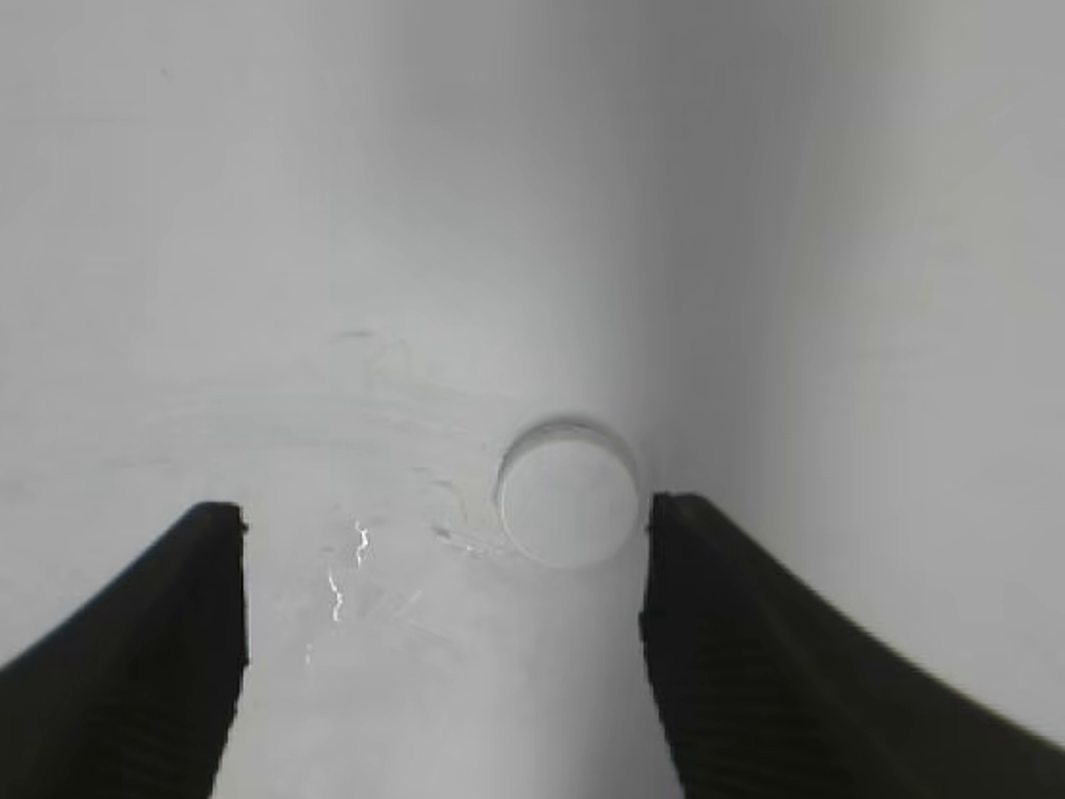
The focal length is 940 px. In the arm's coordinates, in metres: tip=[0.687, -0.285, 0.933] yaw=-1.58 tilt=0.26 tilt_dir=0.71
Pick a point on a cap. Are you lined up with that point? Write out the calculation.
Cap: at (569, 499)
Going straight down, the gripper lands at: (525, 352)
Offset right in the image ≈ 0.013 m
Offset up in the image ≈ -0.041 m
Image right, in the arm's axes = (cos(yaw), sin(yaw)) = (cos(-1.58), sin(-1.58)) = (-0.009, -1.000)
Image up, in the arm's axes = (-sin(yaw), cos(yaw)) = (1.000, -0.009)
Move = offset right * image right + offset up * image up = 0.013 * (-0.009, -1.000) + (-0.041) * (1.000, -0.009) = (-0.041, -0.013) m
Target = tip + move = (0.687, -0.285) + (-0.041, -0.013) = (0.646, -0.298) m
Distance to move = sqrt((-0.041)^2 + (-0.013)^2) = 0.043 m
Lined up (within 0.02 m)? 0.043 >= 0.02, so no
